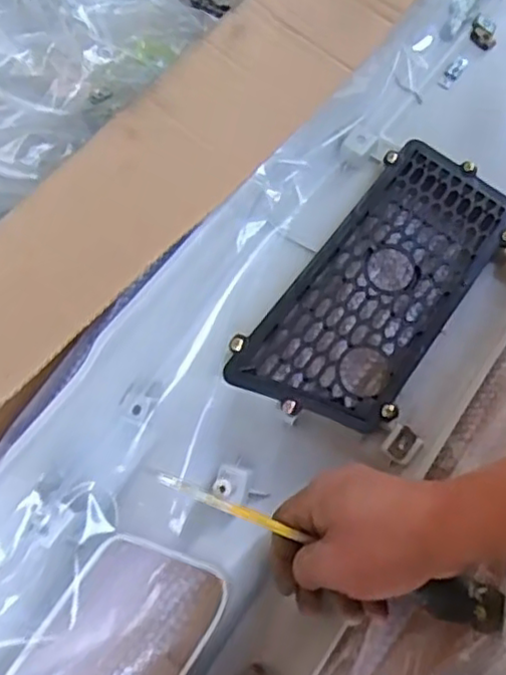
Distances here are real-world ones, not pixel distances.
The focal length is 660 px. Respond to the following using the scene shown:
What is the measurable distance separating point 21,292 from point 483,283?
0.385m

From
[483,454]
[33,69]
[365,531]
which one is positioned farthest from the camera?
[33,69]

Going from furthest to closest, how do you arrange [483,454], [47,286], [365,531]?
[47,286]
[483,454]
[365,531]

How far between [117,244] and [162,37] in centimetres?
30.4

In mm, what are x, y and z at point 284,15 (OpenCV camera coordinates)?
(27, -291, 568)

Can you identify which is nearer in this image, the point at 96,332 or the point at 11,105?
the point at 96,332

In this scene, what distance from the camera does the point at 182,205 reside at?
559mm

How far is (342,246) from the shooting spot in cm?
55.9

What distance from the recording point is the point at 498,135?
633 mm

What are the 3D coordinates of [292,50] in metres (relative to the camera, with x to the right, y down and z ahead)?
(0.034, -0.255, 0.561)

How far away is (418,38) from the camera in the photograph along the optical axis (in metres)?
0.575

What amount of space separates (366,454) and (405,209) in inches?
8.20

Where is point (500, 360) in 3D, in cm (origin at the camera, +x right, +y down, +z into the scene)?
(20.1, 1.8, 52.8)

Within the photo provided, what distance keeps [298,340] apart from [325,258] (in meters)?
0.072

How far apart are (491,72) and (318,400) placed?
38.1 centimetres

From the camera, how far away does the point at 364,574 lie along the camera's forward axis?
421 millimetres

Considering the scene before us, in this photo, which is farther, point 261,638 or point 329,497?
point 261,638

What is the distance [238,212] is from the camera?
1.732ft

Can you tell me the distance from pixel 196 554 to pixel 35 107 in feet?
1.553

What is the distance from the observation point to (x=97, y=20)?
71.5 cm

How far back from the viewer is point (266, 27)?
56.6cm

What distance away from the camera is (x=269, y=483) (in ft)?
1.777
